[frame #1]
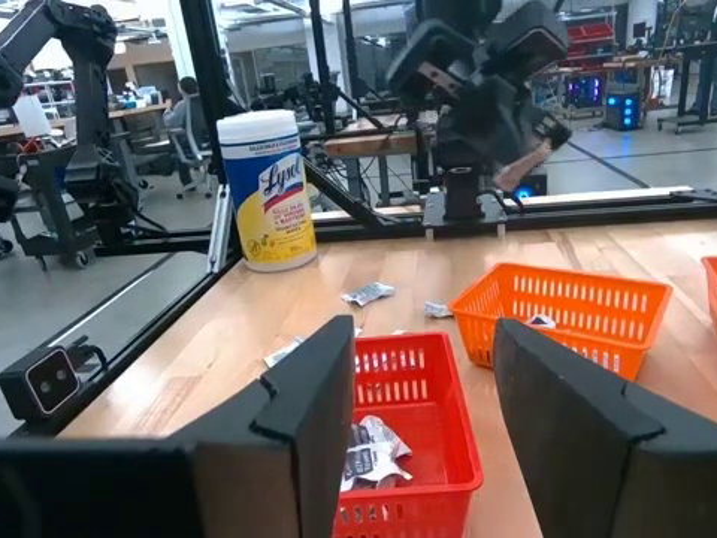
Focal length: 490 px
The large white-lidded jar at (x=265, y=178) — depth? Roughly 66.9 cm.
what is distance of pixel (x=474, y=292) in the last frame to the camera Roughly 45.2 cm.
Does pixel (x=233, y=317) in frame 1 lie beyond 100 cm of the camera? No.
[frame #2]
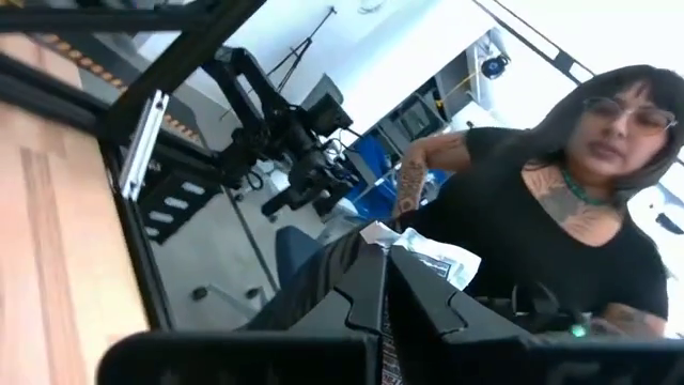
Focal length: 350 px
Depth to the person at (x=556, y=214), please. Roughly 64.2 cm.
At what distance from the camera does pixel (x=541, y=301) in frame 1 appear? Roughly 47.4 cm.
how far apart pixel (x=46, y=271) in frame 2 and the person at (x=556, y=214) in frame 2 Roughly 74.7 cm.
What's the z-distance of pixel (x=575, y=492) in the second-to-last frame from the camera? Roughly 6.8 cm.
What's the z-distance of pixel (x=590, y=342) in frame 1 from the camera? Roughly 35.2 cm.
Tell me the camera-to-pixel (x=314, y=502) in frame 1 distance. Roughly 7.2 cm.
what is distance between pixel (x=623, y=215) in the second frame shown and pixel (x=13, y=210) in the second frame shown Roughly 90.9 cm.
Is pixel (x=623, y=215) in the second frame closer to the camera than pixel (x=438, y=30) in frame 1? No.
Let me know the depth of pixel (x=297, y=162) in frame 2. Roughly 61.2 cm.
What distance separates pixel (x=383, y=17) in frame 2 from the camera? Roughly 279.5 cm.
